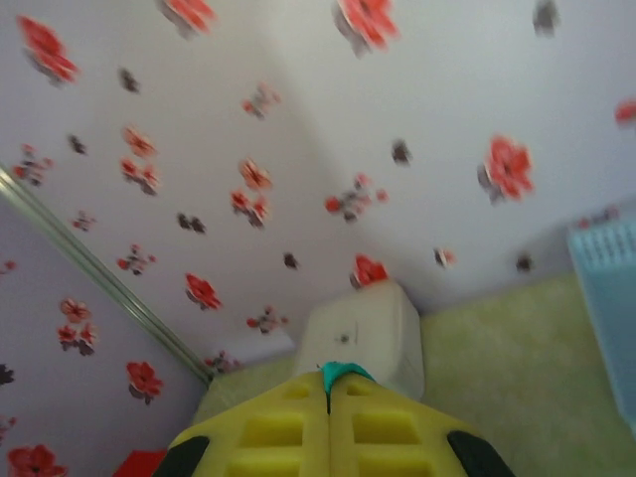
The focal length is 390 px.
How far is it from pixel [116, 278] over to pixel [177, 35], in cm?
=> 63.1 centimetres
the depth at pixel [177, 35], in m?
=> 0.633 metres
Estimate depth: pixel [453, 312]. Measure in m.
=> 0.763 metres
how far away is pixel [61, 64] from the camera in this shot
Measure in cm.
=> 69.9 centimetres
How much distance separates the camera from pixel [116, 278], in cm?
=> 98.6 centimetres
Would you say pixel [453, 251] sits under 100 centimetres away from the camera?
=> yes
